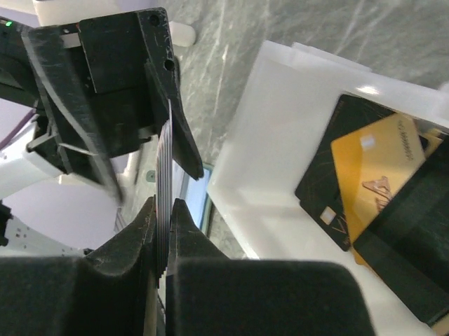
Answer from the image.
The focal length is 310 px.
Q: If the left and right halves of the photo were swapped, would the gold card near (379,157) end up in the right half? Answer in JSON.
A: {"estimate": "no"}
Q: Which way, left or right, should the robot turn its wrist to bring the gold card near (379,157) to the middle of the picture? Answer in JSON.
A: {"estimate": "right"}
